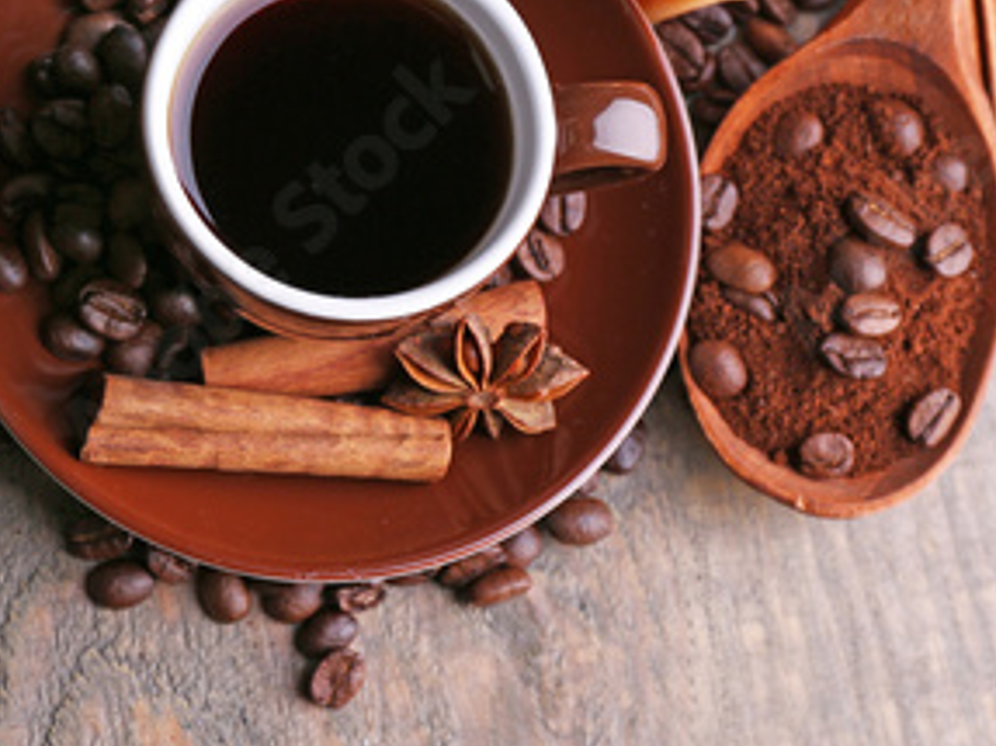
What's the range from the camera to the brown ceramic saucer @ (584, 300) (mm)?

458 millimeters

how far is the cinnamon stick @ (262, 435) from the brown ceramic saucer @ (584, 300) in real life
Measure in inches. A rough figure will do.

3 inches

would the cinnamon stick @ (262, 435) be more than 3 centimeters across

no

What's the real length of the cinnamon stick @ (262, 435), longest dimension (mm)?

68 millimeters

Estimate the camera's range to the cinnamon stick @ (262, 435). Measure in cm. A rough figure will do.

45 centimeters

